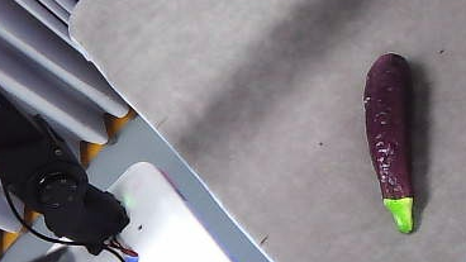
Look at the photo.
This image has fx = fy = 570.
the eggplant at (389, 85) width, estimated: 3.4 cm
